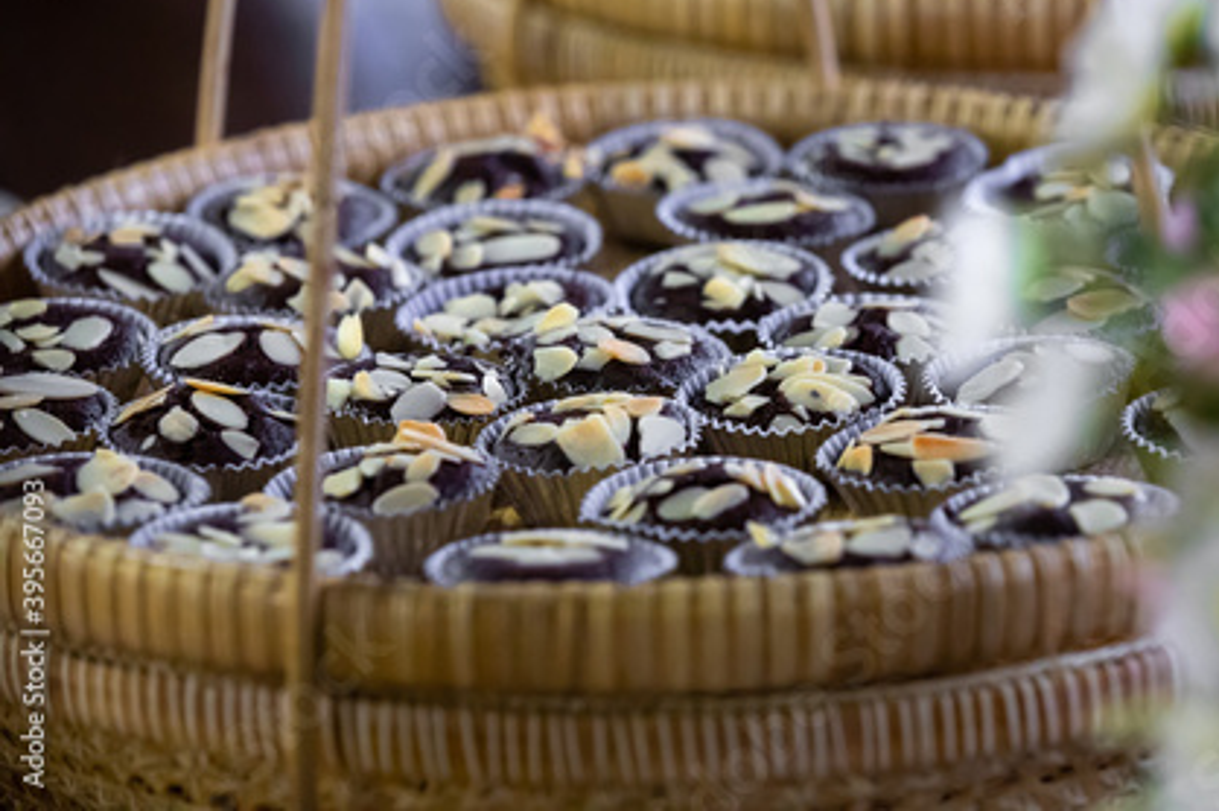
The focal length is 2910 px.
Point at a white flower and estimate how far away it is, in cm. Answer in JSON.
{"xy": [1138, 42], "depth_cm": 47.1}
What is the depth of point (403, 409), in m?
0.812
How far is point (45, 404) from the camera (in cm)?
80.1
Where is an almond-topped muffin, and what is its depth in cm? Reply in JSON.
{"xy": [549, 558], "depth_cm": 68.1}
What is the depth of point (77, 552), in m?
0.665
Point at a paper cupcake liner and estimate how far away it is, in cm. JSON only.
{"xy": [628, 573], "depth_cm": 68.4}
